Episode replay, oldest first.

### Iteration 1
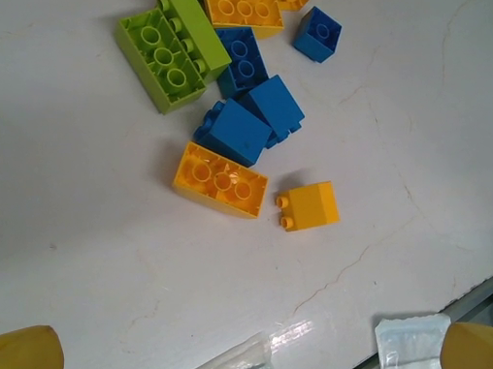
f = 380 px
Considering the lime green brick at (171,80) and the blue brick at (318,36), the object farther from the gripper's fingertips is the blue brick.

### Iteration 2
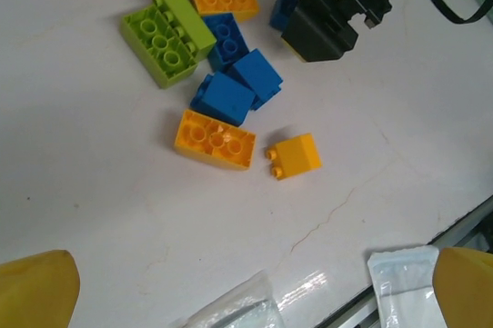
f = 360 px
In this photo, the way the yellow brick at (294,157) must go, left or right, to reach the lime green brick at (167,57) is left.
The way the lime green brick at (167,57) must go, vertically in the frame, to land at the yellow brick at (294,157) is down.
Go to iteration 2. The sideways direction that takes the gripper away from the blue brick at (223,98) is right.
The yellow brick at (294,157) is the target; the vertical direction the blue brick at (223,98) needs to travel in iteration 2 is down.
